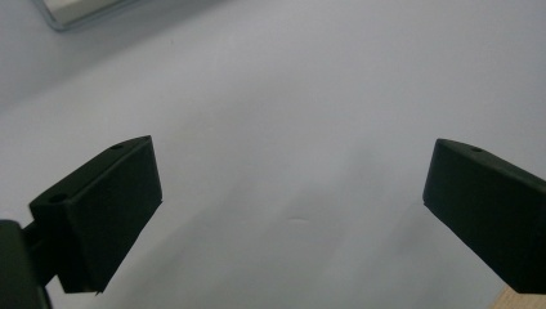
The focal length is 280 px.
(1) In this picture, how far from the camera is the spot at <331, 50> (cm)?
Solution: 17.5 cm
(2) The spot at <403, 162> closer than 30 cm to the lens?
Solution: yes
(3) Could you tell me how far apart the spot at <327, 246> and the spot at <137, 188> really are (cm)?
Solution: 7.9 cm
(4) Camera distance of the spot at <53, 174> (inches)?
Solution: 5.2 in
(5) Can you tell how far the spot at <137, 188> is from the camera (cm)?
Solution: 7.8 cm
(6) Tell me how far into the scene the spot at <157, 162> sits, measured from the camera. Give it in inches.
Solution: 5.4 in
